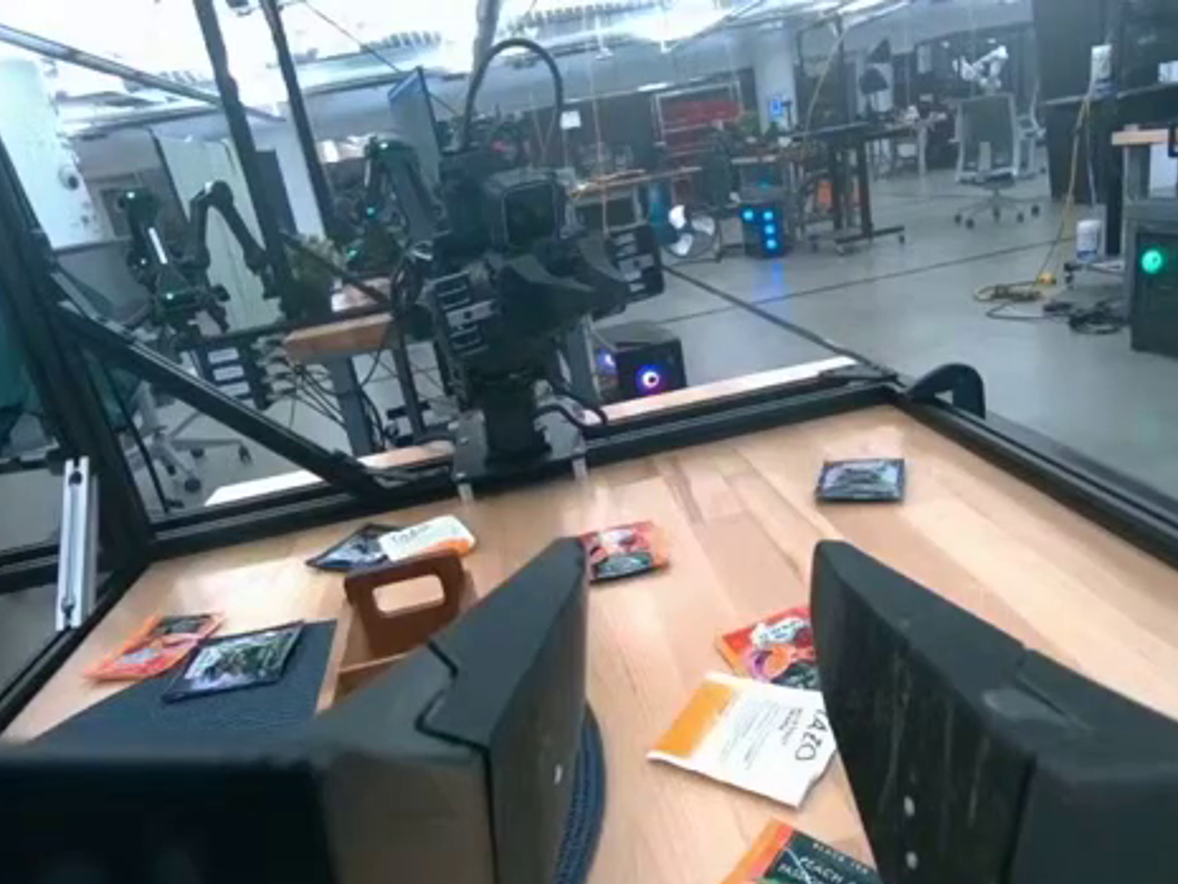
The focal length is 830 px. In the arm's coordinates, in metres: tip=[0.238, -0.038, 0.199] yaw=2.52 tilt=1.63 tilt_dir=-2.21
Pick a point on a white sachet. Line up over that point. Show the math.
White sachet: at (756, 738)
Spot straight below the gripper: below the image
Gap right in the image ≈ 0.017 m
Gap up in the image ≈ 0.236 m
Image right, in the arm's axes = (cos(yaw), sin(yaw)) = (cos(2.52), sin(2.52)) = (-0.813, 0.582)
Image up, in the arm's axes = (-sin(yaw), cos(yaw)) = (-0.582, -0.813)
Move = gap right · image right + gap up · image up = 0.017 · (-0.813, 0.582) + 0.236 · (-0.582, -0.813) = (-0.151, -0.182) m
Goal = tip + move = (0.238, -0.038) + (-0.151, -0.182) = (0.087, -0.220) m
Distance to move = √((-0.151)² + (-0.182)²) = 0.236 m
Lined up before the move (within 0.02 m)? 0.236 ≥ 0.02, so no
